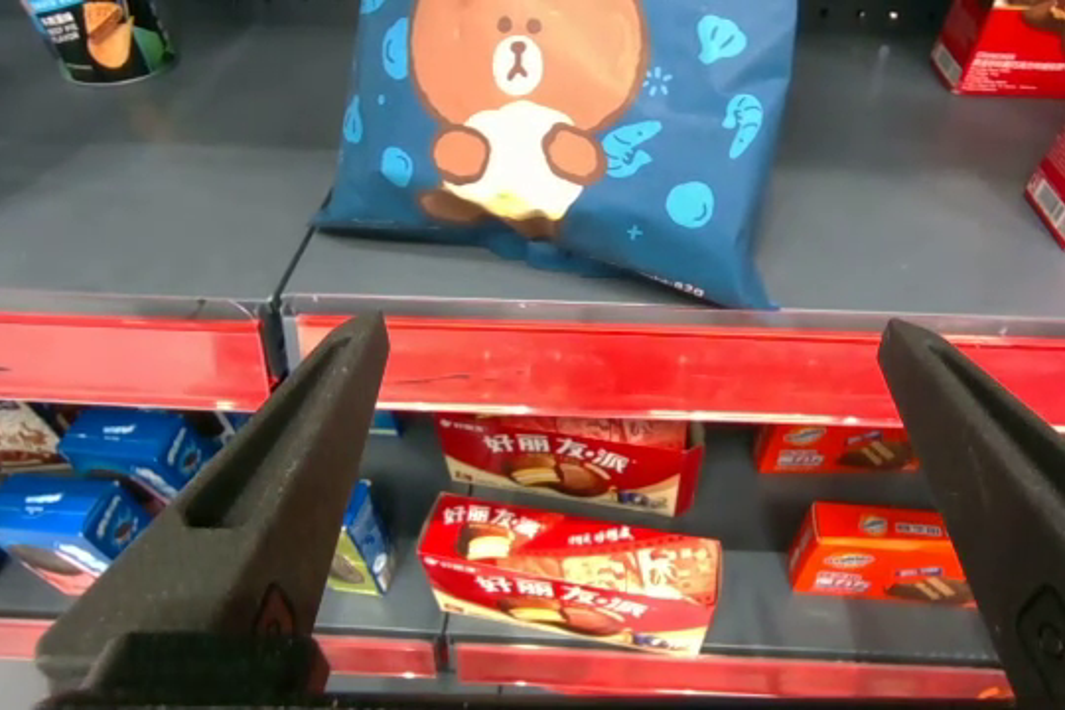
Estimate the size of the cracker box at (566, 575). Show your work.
Actual span ≈ 22.5 cm
Edges: (418, 550), (714, 601)
Span in the image = √((714 - 418)² + (601 - 550)²) = 300 px
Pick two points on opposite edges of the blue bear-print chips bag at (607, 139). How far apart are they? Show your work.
Actual span ≈ 15.4 cm
Edges: (345, 116), (771, 154)
Span in the image = √((771 - 345)² + (154 - 116)²) = 428 px
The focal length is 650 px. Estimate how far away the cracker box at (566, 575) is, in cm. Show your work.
Depth = focal length · actual span / span in the image = 650 · 22.5 / 300 = 48.8 cm
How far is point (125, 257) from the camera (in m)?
0.276
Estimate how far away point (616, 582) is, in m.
0.479
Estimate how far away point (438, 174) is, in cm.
22.3
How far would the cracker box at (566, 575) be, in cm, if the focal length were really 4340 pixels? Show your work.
Depth = focal length · actual span / span in the image = 4340 · 22.5 / 300 = 325.5 cm
